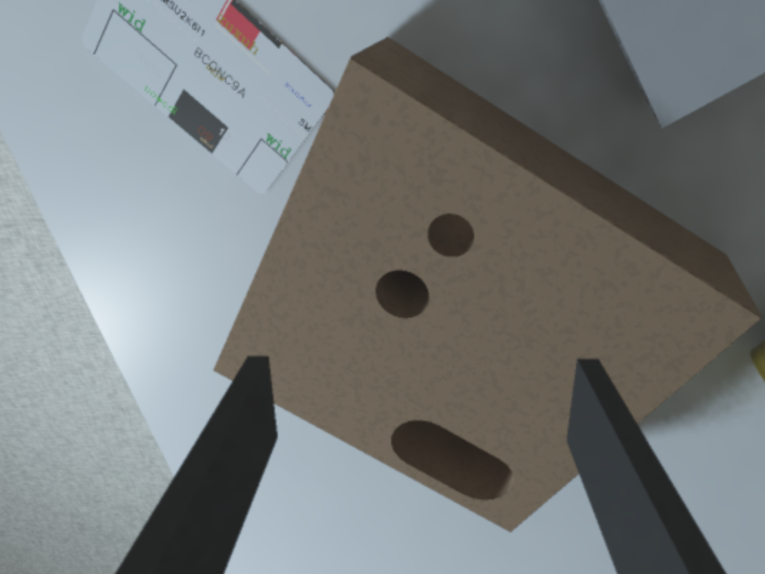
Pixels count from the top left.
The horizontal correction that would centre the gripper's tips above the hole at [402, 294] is 0.028 m.
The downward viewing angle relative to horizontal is 58°.
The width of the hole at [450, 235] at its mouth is 0.015 m.
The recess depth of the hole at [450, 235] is 0.007 m.
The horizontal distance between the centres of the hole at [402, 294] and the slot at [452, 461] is 0.079 m.
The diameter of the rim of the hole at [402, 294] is 0.019 m.
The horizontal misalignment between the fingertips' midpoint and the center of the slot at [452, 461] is 0.095 m.
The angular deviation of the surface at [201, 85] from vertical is 90°.
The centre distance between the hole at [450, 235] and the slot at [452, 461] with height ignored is 0.100 m.
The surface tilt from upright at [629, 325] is 90°.
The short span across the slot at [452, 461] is 0.027 m.
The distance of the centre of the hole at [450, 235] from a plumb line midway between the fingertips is 0.007 m.
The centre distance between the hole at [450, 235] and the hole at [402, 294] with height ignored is 0.028 m.
